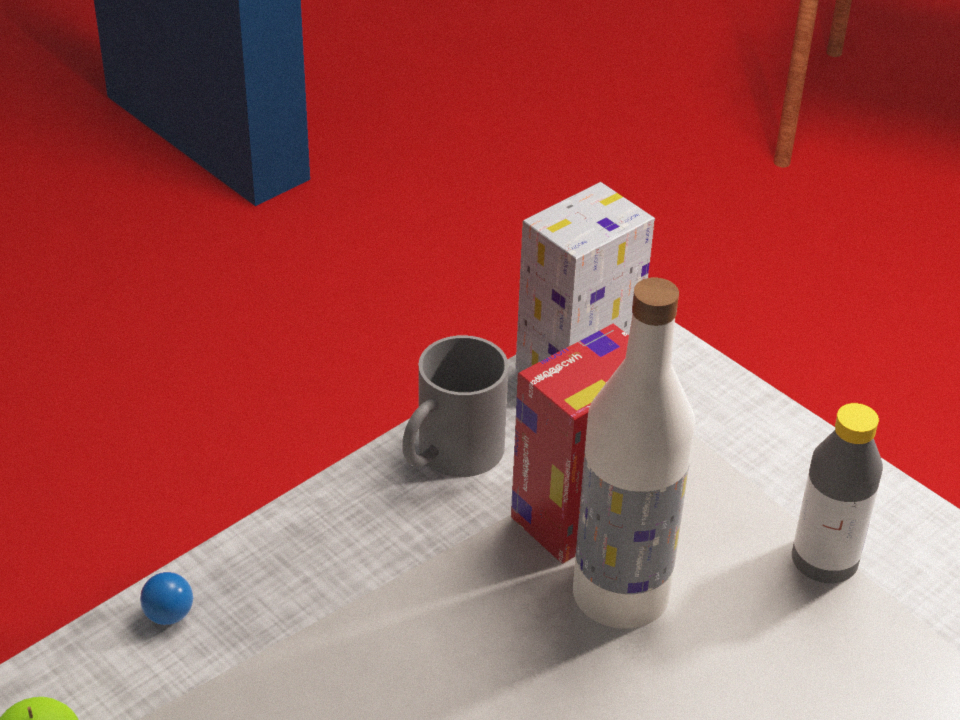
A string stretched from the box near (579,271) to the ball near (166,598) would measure 0.4 meters.
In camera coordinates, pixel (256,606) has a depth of 1.3 meters.
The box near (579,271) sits 1.4 meters from the camera.
